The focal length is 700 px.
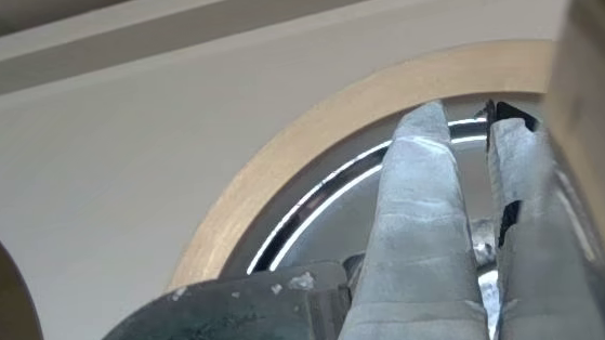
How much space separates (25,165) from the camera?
382 mm

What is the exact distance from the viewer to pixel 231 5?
1.072ft

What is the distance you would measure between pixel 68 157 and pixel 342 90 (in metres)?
0.149

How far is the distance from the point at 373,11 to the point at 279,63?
0.167 feet

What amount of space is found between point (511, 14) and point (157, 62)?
17.9cm

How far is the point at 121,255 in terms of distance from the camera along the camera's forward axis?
0.338 m

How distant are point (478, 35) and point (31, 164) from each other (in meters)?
0.236

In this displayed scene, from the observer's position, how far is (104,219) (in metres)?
0.349

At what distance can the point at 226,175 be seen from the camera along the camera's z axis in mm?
328

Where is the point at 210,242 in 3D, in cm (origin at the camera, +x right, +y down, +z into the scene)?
(-3.8, 3.1, 31.3)

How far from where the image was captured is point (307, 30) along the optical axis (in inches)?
13.03

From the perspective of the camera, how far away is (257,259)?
0.302 meters

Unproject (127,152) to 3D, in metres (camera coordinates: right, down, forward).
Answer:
(-0.083, -0.009, 0.356)

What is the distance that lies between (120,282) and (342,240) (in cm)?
10.9

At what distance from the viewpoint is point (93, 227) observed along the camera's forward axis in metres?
0.350

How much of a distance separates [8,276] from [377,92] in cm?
20.0

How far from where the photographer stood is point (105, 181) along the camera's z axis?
35.7 cm

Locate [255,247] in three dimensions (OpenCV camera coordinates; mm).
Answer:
(-18, 33, 303)
